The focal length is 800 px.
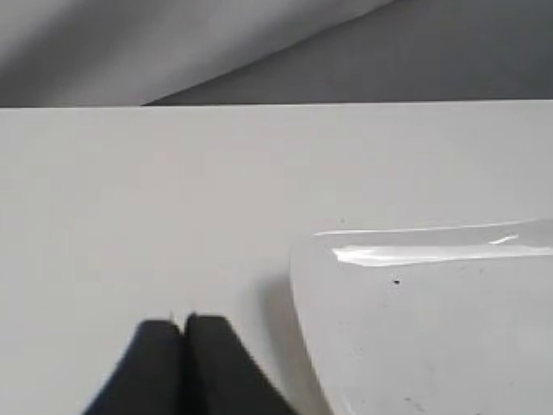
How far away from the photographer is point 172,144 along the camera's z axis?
578mm

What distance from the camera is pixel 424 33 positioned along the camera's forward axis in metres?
0.84

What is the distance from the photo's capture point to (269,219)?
499 mm

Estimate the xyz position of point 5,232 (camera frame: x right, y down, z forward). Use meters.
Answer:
(-0.163, 0.015, 0.471)

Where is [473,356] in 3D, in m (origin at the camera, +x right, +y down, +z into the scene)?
(0.093, 0.071, 0.401)

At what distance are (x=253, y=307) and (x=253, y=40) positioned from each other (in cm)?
44.9

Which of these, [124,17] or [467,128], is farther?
[124,17]

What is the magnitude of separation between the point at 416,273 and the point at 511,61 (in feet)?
1.58

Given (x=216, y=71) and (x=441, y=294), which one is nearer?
(x=441, y=294)

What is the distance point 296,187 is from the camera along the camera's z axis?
533 mm

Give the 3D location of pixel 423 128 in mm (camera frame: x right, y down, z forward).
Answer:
(108, -59, 616)

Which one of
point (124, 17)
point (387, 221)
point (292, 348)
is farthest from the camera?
point (124, 17)

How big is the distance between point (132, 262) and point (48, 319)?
0.07 metres

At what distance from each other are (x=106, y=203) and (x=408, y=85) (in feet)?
1.51

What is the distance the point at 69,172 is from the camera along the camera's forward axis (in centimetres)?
53.7

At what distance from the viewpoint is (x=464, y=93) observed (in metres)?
0.89

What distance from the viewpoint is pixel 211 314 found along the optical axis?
0.41 m

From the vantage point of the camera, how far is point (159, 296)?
1.401ft

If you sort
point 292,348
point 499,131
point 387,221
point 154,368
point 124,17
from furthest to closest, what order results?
point 124,17, point 499,131, point 387,221, point 292,348, point 154,368

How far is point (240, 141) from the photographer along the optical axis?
0.59m

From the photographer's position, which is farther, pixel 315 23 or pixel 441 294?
pixel 315 23

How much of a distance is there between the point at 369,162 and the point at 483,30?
1.142 feet

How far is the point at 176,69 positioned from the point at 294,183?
32.7 cm
